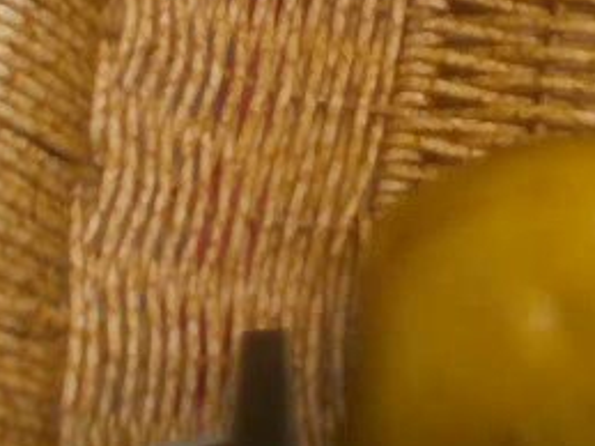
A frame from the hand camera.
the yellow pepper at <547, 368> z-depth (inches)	8
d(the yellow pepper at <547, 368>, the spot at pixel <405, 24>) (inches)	3
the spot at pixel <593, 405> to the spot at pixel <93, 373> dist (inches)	3
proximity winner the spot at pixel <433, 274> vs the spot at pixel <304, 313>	spot at pixel <433, 274>
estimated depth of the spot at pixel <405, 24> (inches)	10
